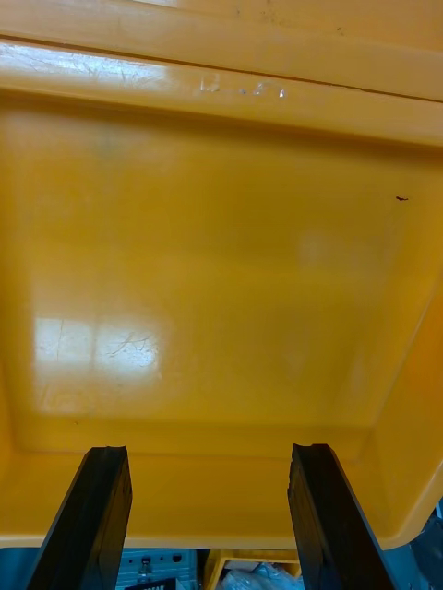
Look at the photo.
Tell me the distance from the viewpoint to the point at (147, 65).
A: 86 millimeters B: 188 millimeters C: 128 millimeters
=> C
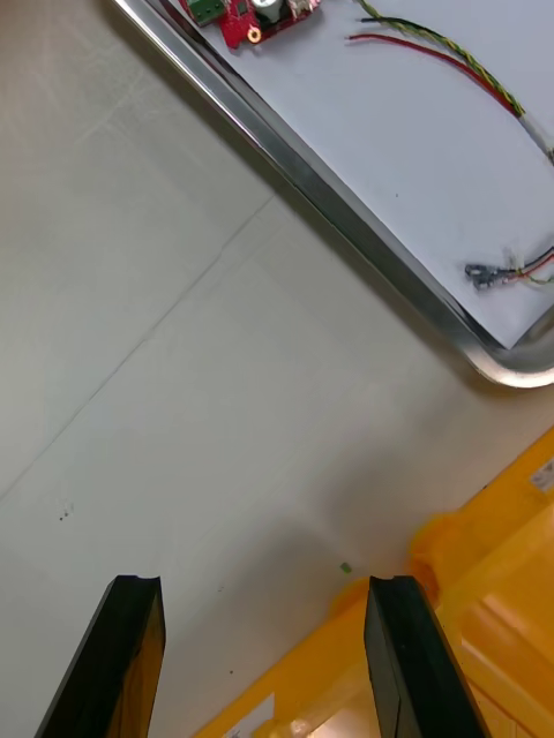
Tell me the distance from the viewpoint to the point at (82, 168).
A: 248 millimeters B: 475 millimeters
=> A
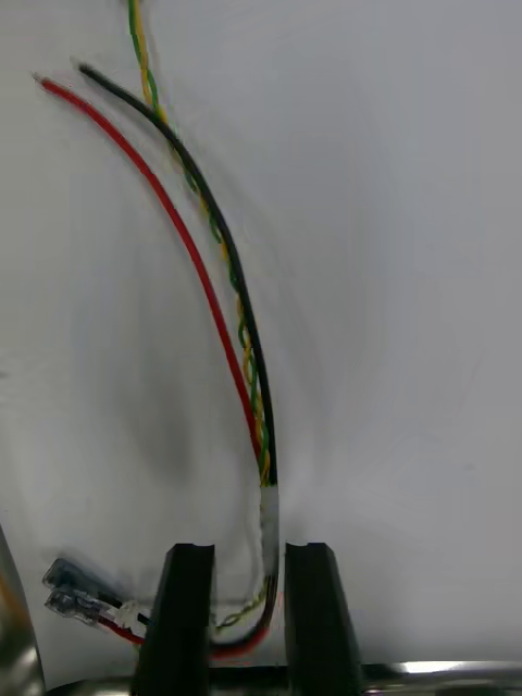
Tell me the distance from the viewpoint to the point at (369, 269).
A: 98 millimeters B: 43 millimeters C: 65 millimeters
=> A
